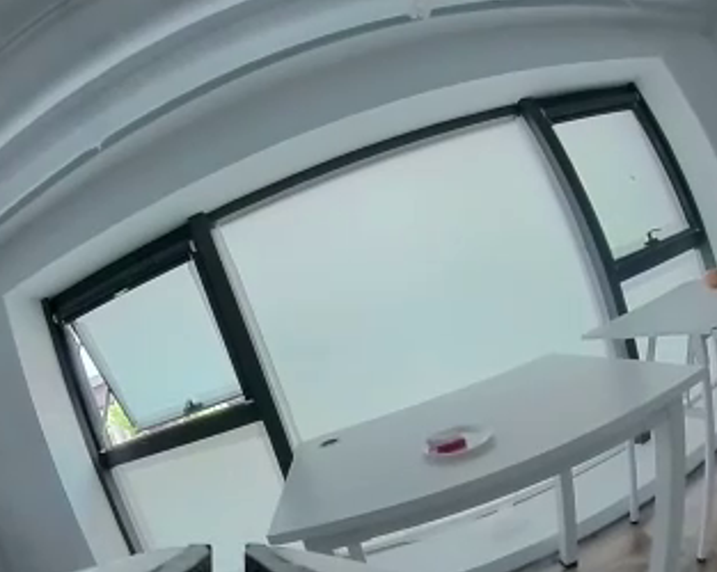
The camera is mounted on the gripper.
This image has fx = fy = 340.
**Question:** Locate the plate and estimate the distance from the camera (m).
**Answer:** (x=459, y=442), 0.65 metres

